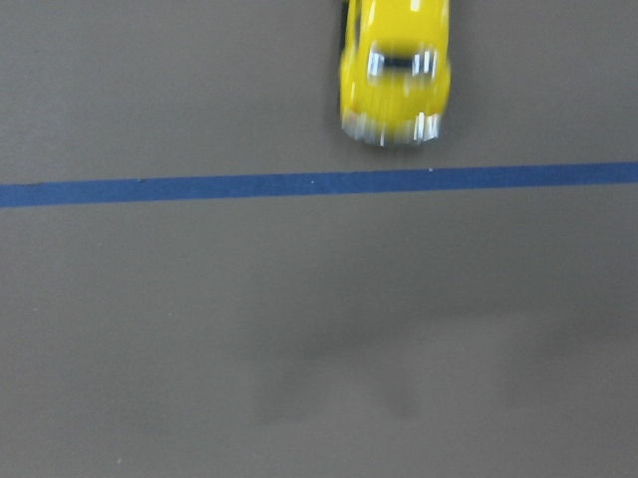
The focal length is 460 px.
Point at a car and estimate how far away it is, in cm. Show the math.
Pixel: (395, 74)
Opposite edges: (340, 73), (450, 73)
Apparent span = 450 - 340 = 110 px
Actual span: about 4.5 cm
Depth = focal length * actual span / apparent span = 460 * 4.5 / 110 = 18.8 cm
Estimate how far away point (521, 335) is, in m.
0.194
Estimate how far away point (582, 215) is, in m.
0.207
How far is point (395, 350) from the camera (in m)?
0.189
